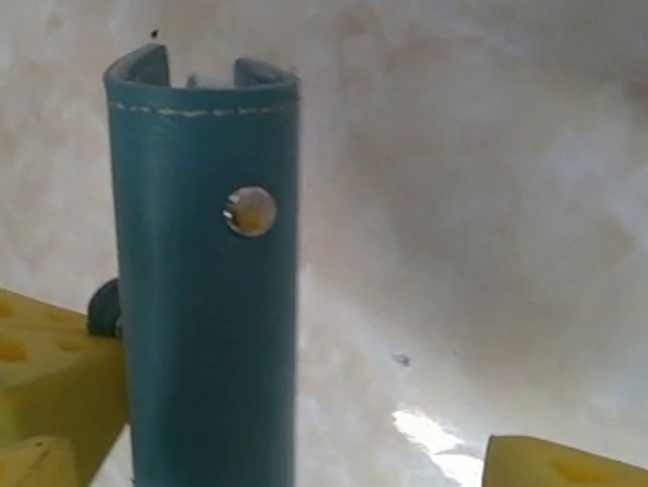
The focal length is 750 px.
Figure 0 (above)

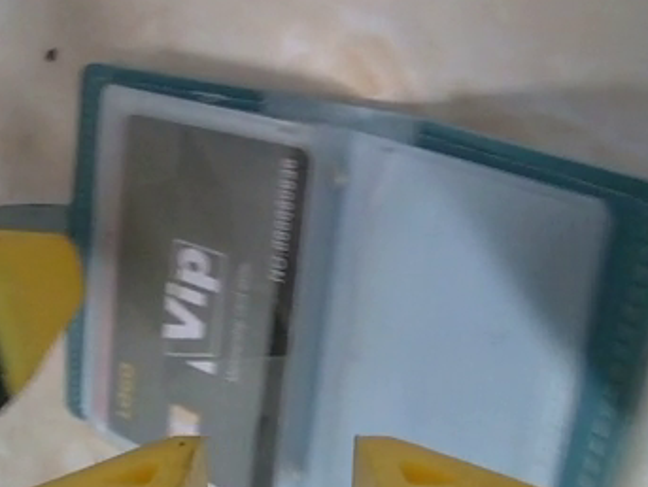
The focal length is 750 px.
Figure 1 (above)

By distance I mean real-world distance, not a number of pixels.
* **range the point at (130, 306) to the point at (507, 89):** 4.2 inches
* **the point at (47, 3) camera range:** 8.0 inches
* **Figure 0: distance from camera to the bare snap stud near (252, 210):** 3.8 inches
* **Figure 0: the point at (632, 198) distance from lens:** 7.7 inches
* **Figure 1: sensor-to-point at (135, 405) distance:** 7.7 inches
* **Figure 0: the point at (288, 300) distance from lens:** 4.2 inches
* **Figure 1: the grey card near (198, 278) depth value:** 7.0 inches
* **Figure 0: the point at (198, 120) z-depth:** 3.5 inches
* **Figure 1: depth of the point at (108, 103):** 7.4 inches
